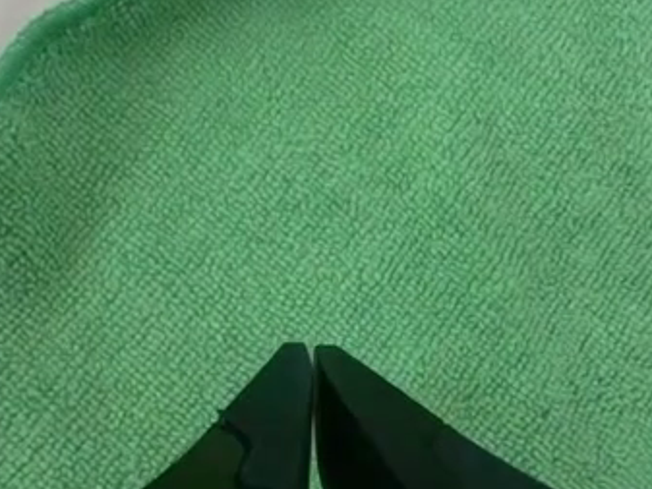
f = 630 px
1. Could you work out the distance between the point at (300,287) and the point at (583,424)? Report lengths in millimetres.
69mm
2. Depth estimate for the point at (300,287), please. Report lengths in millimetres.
135mm
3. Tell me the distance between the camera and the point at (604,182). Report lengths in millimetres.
150mm
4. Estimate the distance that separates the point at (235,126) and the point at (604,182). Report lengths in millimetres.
85mm
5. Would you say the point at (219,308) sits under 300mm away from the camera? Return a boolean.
True
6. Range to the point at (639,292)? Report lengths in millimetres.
148mm
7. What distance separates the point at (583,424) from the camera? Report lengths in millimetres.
142mm
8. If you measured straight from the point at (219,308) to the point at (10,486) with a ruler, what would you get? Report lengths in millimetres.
55mm
